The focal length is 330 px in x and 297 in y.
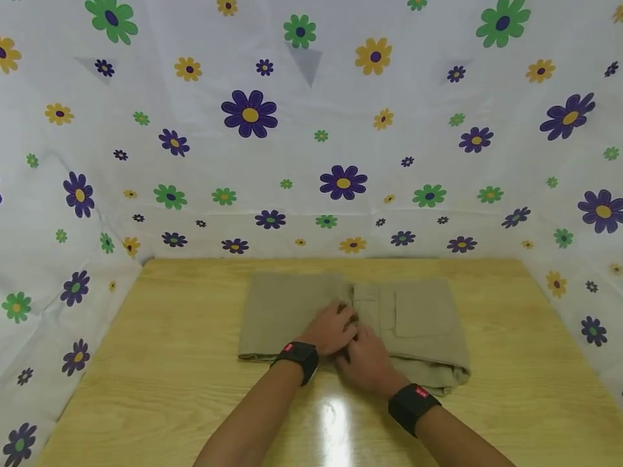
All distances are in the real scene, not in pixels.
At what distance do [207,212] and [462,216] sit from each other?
1.991 feet

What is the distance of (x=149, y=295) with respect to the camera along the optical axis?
824mm

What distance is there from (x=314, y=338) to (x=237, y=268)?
13.38 inches

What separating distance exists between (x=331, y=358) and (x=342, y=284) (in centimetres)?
20.5

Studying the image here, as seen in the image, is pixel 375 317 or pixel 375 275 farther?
pixel 375 275

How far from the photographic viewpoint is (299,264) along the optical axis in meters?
0.88

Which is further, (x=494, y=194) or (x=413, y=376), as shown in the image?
(x=494, y=194)

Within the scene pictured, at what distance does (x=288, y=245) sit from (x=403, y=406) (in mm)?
498

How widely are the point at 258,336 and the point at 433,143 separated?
556mm

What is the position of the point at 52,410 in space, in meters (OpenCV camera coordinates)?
(-0.446, 0.339, 0.596)

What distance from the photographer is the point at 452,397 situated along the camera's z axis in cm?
60.9

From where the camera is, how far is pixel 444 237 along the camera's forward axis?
2.767 ft

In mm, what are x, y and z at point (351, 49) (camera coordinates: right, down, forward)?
(63, -317, 515)

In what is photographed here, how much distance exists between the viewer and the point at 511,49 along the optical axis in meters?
0.52

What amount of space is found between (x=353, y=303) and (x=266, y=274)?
0.23 m

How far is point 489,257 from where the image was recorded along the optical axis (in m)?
0.88

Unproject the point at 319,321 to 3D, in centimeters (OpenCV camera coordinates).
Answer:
(1.6, 19.7, 67.1)

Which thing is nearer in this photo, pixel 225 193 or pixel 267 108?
pixel 267 108

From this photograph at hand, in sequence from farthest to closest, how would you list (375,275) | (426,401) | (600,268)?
(375,275)
(600,268)
(426,401)

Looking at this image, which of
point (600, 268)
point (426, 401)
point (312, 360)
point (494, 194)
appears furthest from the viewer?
point (494, 194)

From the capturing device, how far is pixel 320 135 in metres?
0.63

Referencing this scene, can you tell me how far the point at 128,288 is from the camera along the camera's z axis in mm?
830

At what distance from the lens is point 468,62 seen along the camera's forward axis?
1.765 ft
